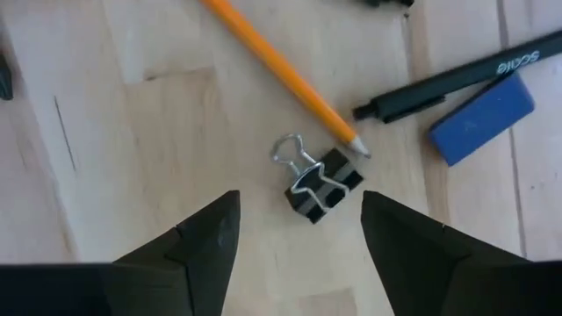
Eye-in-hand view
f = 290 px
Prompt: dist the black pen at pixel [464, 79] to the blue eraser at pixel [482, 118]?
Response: 0.02 m

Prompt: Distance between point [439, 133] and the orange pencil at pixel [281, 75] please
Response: 0.08 m

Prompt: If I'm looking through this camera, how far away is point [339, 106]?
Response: 0.13 m

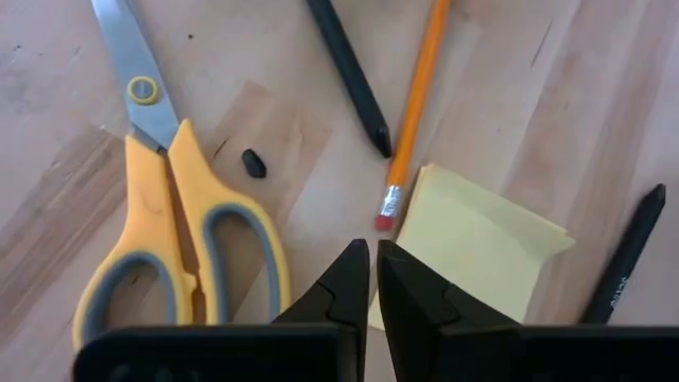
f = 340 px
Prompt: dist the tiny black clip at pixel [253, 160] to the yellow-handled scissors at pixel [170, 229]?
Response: 0.04 m

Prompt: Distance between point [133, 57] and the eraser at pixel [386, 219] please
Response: 0.12 m

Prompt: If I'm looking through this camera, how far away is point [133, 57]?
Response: 0.13 m

